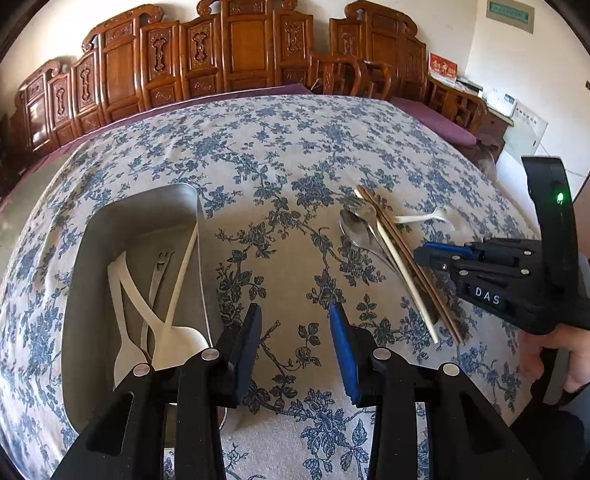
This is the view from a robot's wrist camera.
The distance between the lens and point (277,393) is 0.139m.
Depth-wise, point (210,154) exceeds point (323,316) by 0.158m.
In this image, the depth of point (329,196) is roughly 0.280m.
